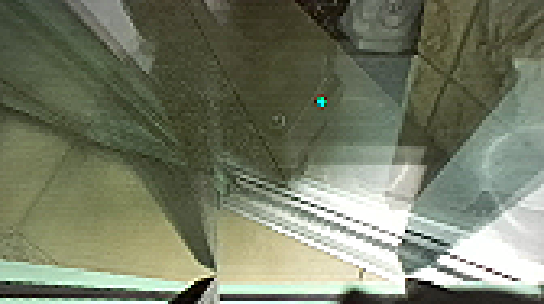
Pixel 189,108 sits 343 millimeters from the camera.
